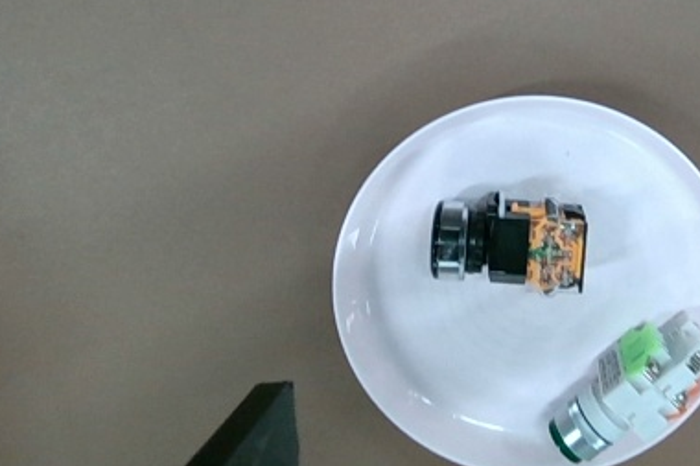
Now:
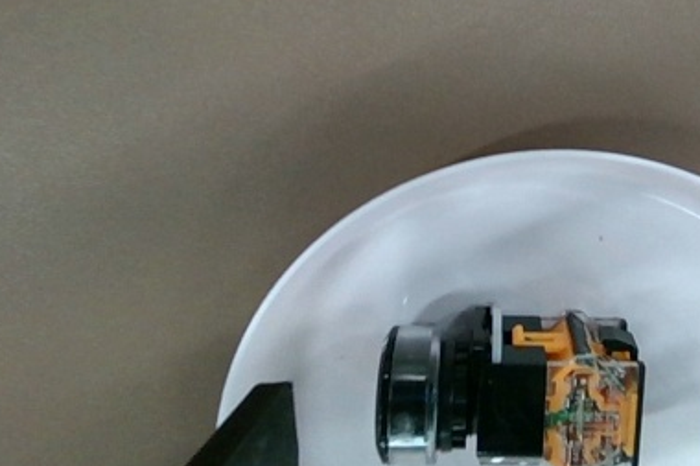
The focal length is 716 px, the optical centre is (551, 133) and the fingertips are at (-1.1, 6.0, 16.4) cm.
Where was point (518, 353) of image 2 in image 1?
[514, 214]
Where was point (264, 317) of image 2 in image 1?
[361, 198]
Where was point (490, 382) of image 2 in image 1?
[497, 229]
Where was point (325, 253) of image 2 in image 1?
[397, 158]
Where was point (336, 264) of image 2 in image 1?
[405, 165]
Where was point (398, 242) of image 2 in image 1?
[444, 151]
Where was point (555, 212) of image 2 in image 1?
[540, 136]
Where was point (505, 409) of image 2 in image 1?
[505, 246]
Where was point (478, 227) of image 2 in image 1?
[492, 143]
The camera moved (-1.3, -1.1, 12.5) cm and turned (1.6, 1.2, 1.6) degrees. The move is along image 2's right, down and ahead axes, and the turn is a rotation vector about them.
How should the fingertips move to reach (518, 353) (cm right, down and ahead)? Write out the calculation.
Same point in image 1: (514, 214)
Lens distortion: small
With the camera's turn undone = (514, 214) rotated by (-1.6, -1.2, -1.6) degrees = (501, 236)
Shift in y = 236 − 353 = -117 px
Pixels from centre = 236 − 133 = 103 px
Depth = (focal length × move down − pixels from centre × move ahead) ÷ shift = (716 × (-1.1) − 103 × 12.5) ÷ (-117) = (-787.6 − 1287.5) ÷ (-117) = -2075.1 ÷ (-117) = 17.7 cm
Right of the camera = (x − centre x) × depth ÷ focal length = (518 − 551) × 17.7 ÷ 716 = -0.8 cm
Down from the camera = (y − centre y) × depth ÷ focal length = (353 − 133) × 17.7 ÷ 716 = 5.4 cm
Offset = (right, down, depth) − fingertips = (-0.8, 5.4, 17.7) − (-1.1, 6.0, 16.4) = (0.3, -0.6, 1.3) cm
Would the fingertips close on that exact spot? maybe
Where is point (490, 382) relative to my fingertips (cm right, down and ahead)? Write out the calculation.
Same point in image 1: (497, 229)
Lens distortion: small
With the camera's turn undone = (497, 229) rotated by (-1.6, -1.2, -1.6) degrees = (485, 251)
Shift in y = 251 − 382 = -131 px
Pixels from centre = 251 − 133 = 118 px
Depth = (focal length × move down − pixels from centre × move ahead) ÷ shift = (716 × (-1.1) − 118 × 12.5) ÷ (-131) = (-787.6 − 1475) ÷ (-131) = -2262.6 ÷ (-131) = 17.3 cm
Right of the camera = (x − centre x) × depth ÷ focal length = (490 − 551) × 17.3 ÷ 716 = -1.5 cm
Down from the camera = (y − centre y) × depth ÷ focal length = (382 − 133) × 17.3 ÷ 716 = 6.0 cm
Offset = (right, down, depth) − fingertips = (-1.5, 6.0, 17.3) − (-1.1, 6.0, 16.4) = (-0.4, 0.0, 0.9) cm
Would the fingertips close on that exact spot? maybe
